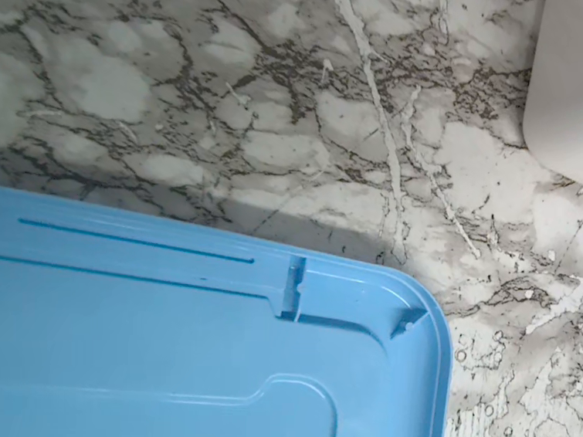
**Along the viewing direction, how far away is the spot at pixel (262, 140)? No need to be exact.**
around 23 cm

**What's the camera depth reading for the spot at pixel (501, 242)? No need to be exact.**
around 24 cm

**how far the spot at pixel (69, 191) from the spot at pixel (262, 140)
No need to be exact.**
around 7 cm

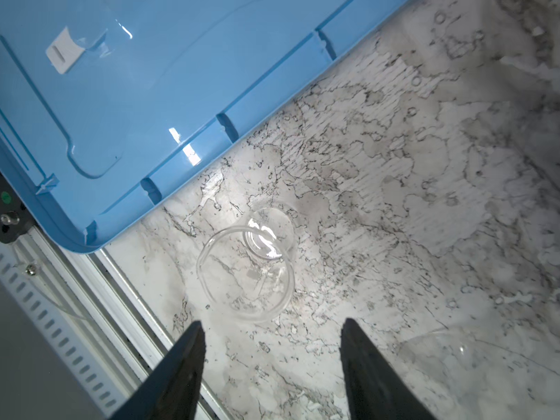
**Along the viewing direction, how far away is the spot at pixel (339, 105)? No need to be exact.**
around 15 cm

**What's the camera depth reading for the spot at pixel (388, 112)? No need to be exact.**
around 14 cm

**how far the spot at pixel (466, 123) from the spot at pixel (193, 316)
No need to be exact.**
around 23 cm

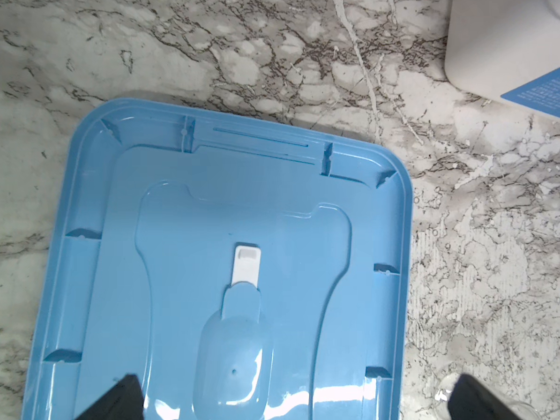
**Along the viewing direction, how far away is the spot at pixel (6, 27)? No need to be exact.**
around 23 cm

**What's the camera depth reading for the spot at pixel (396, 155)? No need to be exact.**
around 26 cm

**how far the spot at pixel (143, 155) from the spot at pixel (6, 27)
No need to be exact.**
around 12 cm

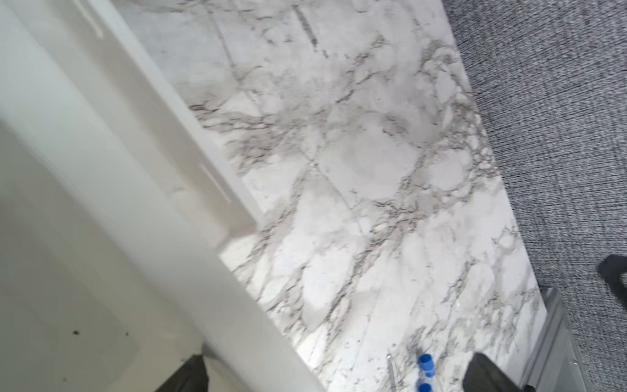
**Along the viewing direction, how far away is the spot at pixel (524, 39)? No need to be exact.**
around 47 cm

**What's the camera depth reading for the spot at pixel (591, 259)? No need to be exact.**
around 52 cm

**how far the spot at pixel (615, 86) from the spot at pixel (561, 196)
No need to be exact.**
around 18 cm

